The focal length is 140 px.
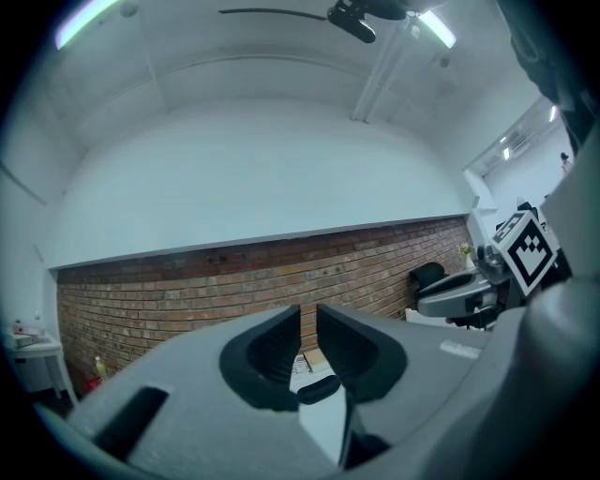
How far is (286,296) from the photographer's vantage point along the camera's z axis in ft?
2.42

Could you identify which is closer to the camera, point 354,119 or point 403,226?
point 403,226

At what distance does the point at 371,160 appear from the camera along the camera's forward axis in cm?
110.0

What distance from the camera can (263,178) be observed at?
79.8 centimetres

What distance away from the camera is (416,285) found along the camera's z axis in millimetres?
925

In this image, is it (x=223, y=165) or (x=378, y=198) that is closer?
(x=223, y=165)

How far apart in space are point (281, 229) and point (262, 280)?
0.30 metres

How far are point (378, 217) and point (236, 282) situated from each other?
95.2 cm

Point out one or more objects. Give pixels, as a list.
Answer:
- case [319,389]

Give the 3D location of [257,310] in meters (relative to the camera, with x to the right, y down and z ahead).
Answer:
(-0.247, 0.387, 0.682)

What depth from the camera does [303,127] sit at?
1073 mm

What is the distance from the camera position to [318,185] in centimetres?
86.1

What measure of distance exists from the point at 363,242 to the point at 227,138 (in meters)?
1.27

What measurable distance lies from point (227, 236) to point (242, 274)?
0.745 ft

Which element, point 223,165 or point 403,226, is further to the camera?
point 403,226

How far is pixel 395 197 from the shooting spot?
0.99 meters

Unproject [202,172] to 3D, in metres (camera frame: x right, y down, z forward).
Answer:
(-0.641, -0.415, 0.731)

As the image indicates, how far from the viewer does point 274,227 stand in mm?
706
